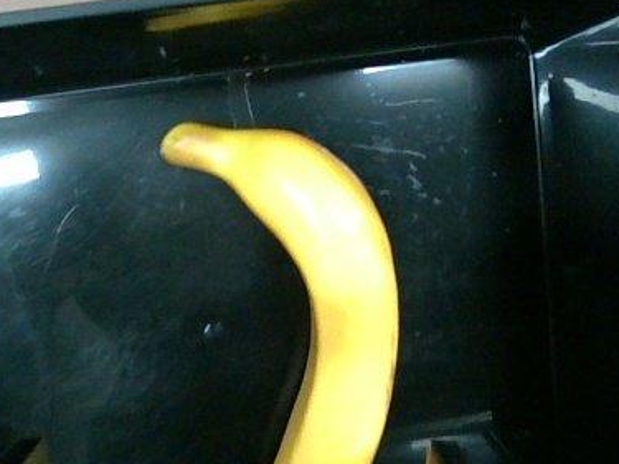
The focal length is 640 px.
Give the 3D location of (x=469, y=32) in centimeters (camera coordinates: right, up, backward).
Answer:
(6.4, 8.0, -25.9)

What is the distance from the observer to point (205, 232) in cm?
26.6

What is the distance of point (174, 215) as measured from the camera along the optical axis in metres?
0.26

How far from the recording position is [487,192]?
278 mm

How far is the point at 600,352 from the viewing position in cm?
25.9

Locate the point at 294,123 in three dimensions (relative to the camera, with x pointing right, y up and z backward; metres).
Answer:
(-0.006, 0.045, -0.265)

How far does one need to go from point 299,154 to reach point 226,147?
0.03m

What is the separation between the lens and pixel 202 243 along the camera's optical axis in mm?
267

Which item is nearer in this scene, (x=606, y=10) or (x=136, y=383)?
(x=606, y=10)

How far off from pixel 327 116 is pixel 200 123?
0.05 metres

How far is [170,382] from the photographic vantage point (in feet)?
0.89

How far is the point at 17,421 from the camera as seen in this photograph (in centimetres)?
26.8

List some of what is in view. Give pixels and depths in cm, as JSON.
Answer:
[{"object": "box floor", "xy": [75, 309], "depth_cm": 26.5}, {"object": "banana", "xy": [326, 340], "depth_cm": 23.9}]

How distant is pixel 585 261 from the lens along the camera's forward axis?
0.855ft

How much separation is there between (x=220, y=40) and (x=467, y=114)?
114mm

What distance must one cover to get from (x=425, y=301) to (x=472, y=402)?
52 millimetres

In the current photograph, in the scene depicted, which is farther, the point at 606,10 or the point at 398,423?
the point at 398,423
